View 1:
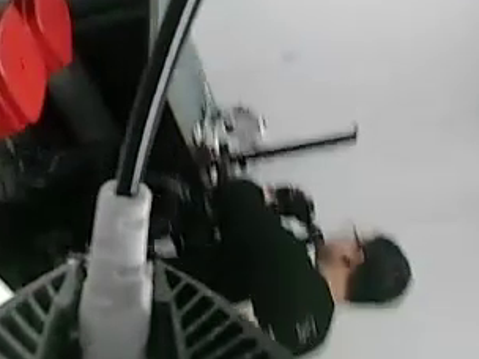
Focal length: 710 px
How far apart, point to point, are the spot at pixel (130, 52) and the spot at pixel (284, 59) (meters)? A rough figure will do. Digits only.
0.7
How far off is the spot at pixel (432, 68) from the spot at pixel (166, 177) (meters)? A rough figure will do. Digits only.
1.3
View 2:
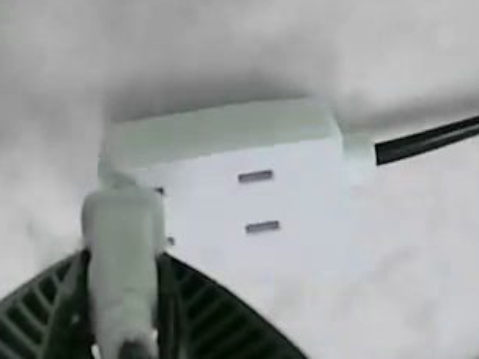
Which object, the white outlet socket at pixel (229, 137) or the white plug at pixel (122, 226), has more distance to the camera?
white outlet socket
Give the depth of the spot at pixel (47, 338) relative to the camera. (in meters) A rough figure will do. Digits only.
0.1
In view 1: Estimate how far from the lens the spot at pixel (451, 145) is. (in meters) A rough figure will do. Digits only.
3.4
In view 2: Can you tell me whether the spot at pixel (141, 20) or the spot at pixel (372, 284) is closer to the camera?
spot at pixel (141, 20)
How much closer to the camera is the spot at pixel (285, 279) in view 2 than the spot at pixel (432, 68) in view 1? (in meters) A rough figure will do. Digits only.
2.8
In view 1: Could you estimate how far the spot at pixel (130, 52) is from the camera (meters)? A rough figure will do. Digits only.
2.5
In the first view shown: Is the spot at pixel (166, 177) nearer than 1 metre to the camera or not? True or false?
false
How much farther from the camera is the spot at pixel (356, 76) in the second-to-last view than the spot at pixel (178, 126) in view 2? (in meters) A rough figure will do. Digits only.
2.8
